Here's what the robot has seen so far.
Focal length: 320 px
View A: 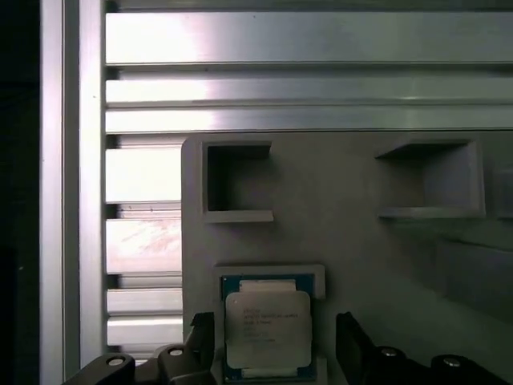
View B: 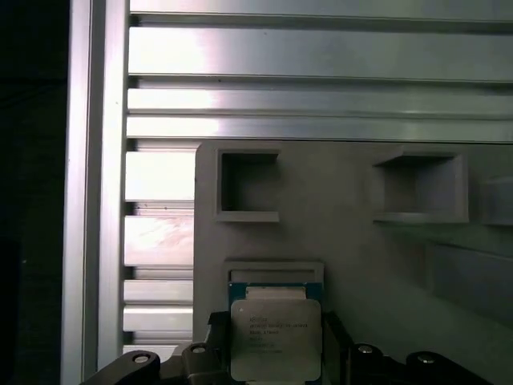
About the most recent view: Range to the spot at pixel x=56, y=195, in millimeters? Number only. 1019
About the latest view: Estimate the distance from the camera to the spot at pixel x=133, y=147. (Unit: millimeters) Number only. 201
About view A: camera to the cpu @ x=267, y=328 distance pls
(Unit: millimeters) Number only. 157
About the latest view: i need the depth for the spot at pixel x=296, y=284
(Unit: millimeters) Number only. 159
